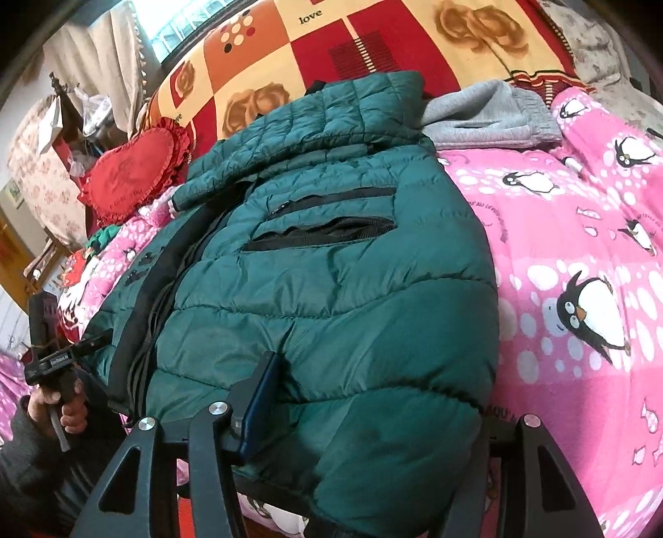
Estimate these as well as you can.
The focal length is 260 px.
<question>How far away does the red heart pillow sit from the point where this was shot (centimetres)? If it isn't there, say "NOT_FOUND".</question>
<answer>54.0</answer>
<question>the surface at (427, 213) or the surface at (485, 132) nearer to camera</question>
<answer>surface at (427, 213)</answer>
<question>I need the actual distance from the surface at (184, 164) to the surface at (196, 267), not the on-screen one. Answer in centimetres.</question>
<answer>61.9</answer>
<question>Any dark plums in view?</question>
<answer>No.</answer>
